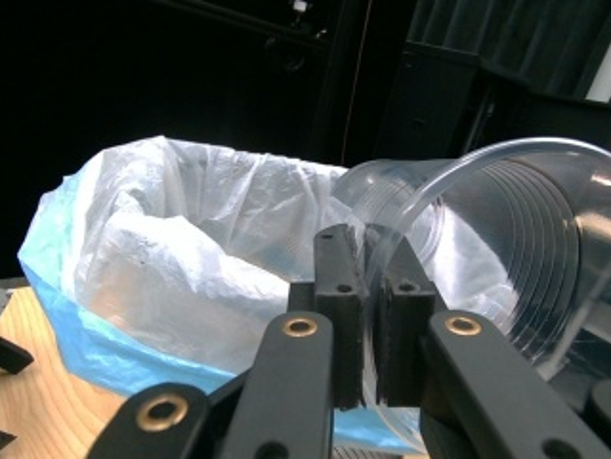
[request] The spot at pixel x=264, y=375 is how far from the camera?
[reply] Roughly 5.9 centimeters.
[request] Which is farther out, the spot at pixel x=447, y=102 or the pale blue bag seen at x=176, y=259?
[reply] The spot at pixel x=447, y=102.
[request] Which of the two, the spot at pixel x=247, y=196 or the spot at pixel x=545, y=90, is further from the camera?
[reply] The spot at pixel x=545, y=90.
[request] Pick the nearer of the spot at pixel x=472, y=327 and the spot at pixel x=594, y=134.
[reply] The spot at pixel x=472, y=327.
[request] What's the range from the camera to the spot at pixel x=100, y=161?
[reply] Roughly 26.3 centimeters.
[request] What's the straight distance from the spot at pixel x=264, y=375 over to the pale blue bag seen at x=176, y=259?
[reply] Roughly 11.3 centimeters.
